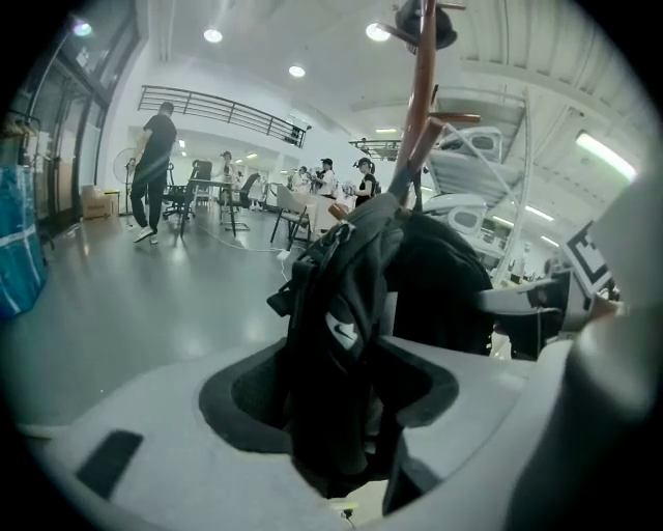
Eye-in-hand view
How much greater is the camera distance to the surface at (x=321, y=226) than to the surface at (x=238, y=283)? Answer in inches. Format: JSON
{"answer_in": 35.0}
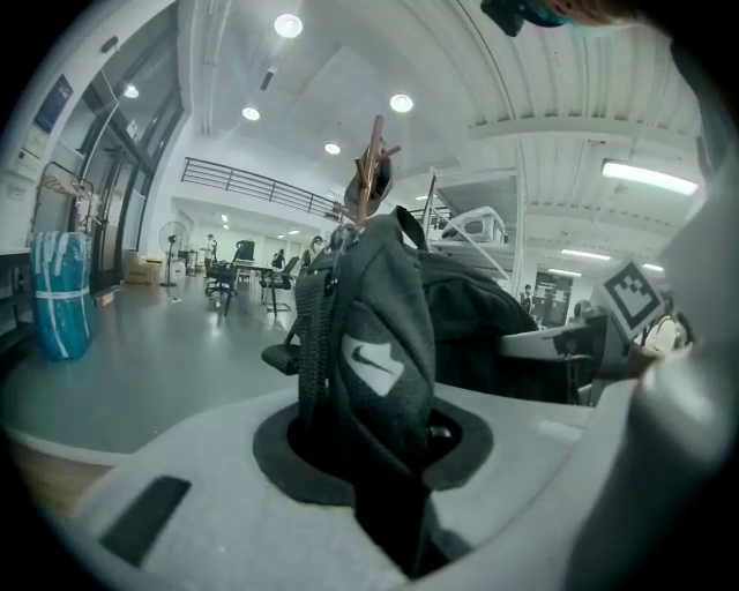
How much greater is the camera distance to the surface at (x=306, y=186) than to the surface at (x=504, y=256)? Answer in inches. Format: JSON
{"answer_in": 181.1}
